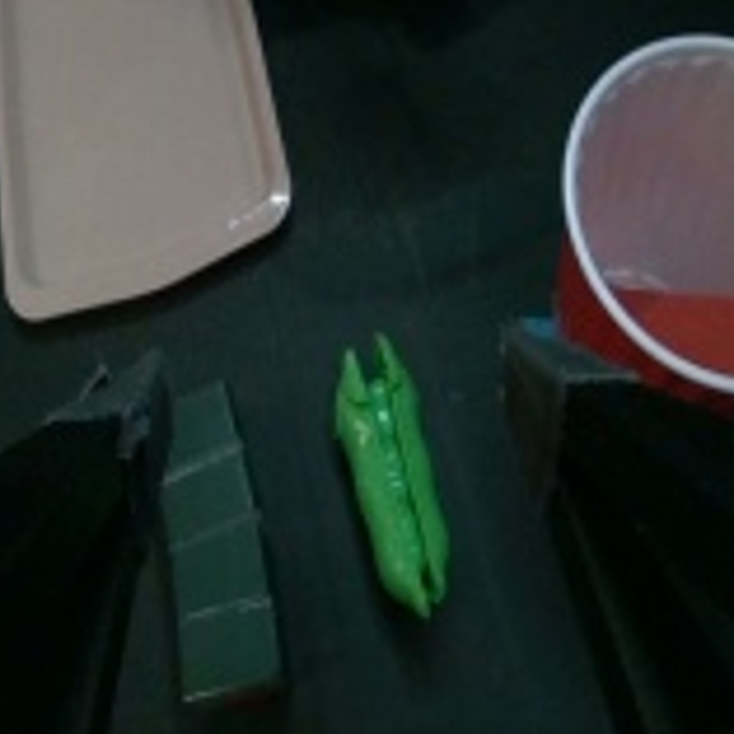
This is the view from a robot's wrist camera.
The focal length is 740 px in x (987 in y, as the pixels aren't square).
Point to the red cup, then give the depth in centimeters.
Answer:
(731, 212), 29.3 cm
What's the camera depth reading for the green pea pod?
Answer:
30.5 cm
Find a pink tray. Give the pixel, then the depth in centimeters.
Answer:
(133, 81), 40.2 cm
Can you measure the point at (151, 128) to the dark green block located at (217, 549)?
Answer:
19.5 cm
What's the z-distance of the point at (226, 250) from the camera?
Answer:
36.2 cm
